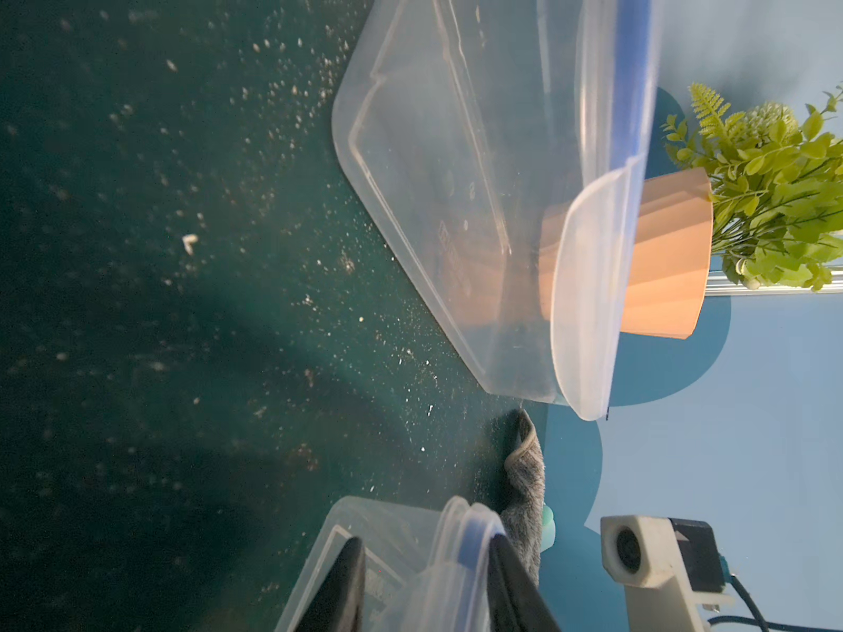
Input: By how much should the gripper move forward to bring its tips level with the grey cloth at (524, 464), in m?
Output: About 0.189 m.
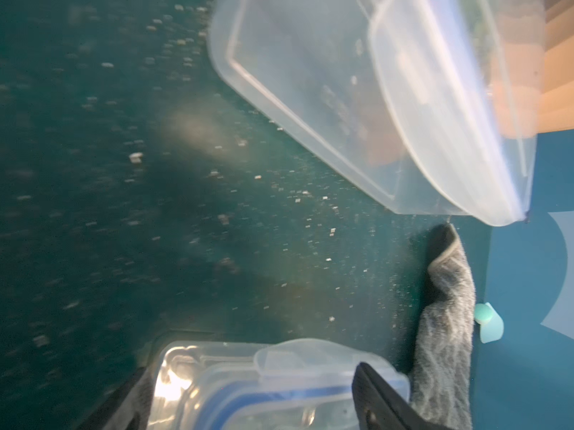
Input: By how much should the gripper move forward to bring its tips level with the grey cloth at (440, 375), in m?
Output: About 0.104 m.
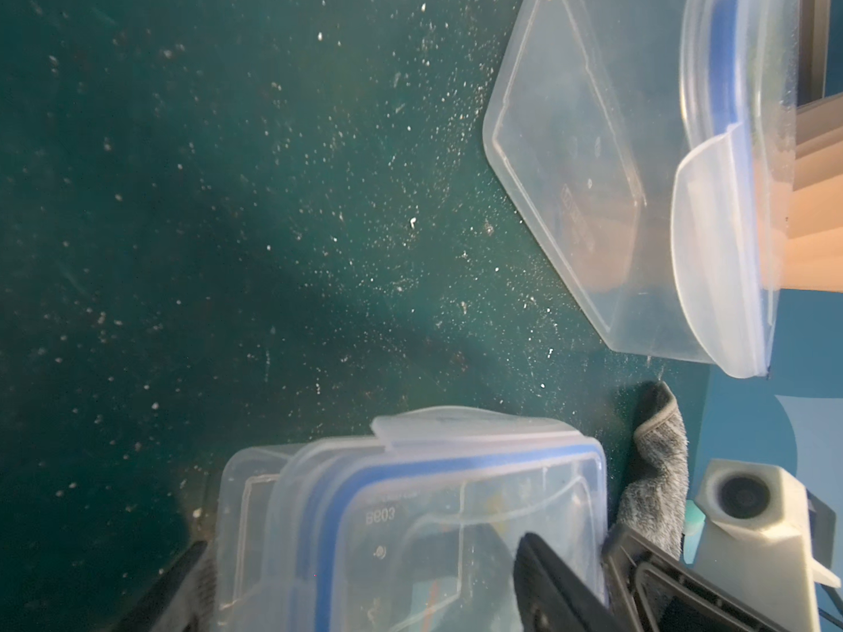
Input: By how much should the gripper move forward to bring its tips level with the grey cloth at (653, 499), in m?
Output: About 0.160 m.
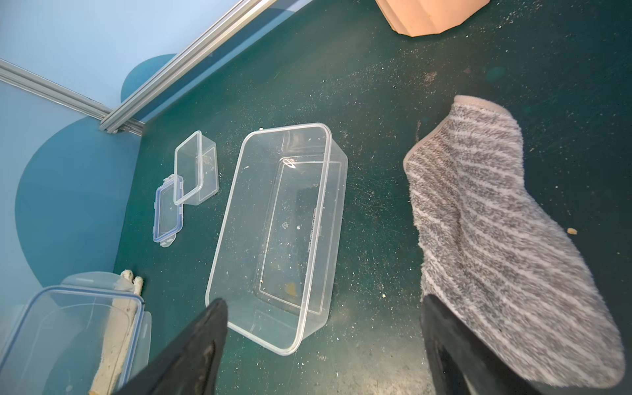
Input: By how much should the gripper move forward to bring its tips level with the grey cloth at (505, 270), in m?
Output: About 0.063 m.
